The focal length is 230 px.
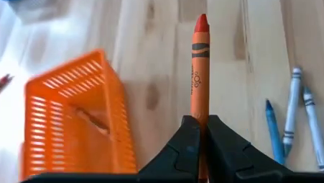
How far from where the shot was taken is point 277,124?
8.79 inches

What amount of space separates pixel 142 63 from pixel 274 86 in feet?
0.536

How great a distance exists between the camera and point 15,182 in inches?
12.57

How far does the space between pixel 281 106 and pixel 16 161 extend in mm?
343

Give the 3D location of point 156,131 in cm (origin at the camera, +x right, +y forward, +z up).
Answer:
(-0.6, 26.9, -4.6)

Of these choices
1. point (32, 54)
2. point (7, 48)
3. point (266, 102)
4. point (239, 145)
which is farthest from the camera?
point (7, 48)

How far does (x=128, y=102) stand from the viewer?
0.295 metres

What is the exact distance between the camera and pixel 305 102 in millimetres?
216

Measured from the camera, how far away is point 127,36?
33.3 centimetres

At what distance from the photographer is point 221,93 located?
255 mm

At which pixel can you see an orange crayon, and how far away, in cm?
(199, 71), 9.7 cm

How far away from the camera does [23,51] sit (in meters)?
0.404

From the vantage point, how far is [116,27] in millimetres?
346

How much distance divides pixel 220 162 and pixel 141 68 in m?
0.243

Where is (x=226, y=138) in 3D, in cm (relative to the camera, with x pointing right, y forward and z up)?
(2.2, 7.8, -1.6)

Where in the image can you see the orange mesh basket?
(75, 125)

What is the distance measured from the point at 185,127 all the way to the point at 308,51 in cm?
21.4

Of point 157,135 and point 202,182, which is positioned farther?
point 157,135

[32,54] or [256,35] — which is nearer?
[256,35]
